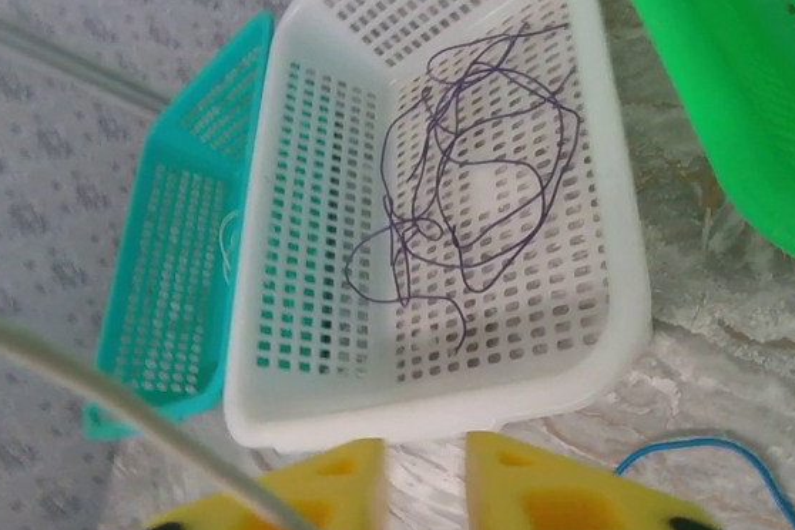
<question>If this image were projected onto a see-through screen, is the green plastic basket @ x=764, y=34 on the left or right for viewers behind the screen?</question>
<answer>Left.</answer>
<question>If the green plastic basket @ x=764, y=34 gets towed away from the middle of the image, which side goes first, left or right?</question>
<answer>Right.</answer>
